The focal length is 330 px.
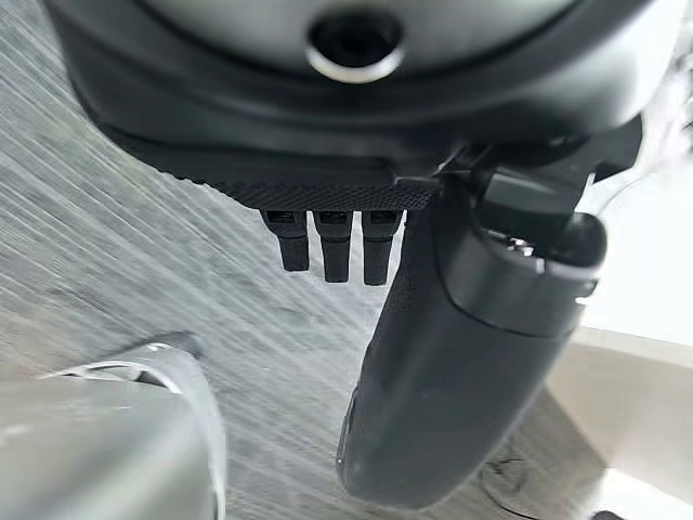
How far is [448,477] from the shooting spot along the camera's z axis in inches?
3.11

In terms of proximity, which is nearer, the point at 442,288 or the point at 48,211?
the point at 442,288

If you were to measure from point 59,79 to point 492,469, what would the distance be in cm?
117.3

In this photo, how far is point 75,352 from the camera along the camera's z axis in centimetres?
46.1

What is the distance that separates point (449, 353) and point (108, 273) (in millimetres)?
559

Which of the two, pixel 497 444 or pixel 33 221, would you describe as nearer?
pixel 497 444

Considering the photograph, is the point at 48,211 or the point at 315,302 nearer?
the point at 48,211

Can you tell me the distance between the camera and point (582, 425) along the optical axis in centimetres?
107.5

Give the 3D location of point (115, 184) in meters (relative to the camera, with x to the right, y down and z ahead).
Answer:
(-0.351, -0.125, 0.464)

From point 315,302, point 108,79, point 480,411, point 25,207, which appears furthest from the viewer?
point 315,302

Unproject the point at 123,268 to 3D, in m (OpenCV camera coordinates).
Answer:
(-0.348, -0.007, 0.479)

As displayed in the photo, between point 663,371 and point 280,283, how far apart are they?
2.427ft

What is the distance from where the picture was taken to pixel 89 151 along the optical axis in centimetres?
44.7

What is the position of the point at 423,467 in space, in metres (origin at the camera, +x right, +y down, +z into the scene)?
(0.015, 0.047, 0.080)

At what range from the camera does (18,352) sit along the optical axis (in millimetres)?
432

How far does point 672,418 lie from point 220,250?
39.78 inches

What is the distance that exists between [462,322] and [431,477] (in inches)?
1.78

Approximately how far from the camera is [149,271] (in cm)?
49.4

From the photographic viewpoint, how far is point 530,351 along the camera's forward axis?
6.0 centimetres

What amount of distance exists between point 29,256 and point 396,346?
578mm

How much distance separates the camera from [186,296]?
519 mm

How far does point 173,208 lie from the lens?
499 mm

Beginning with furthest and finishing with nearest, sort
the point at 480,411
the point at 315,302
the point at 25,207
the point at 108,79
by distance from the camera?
1. the point at 315,302
2. the point at 25,207
3. the point at 480,411
4. the point at 108,79
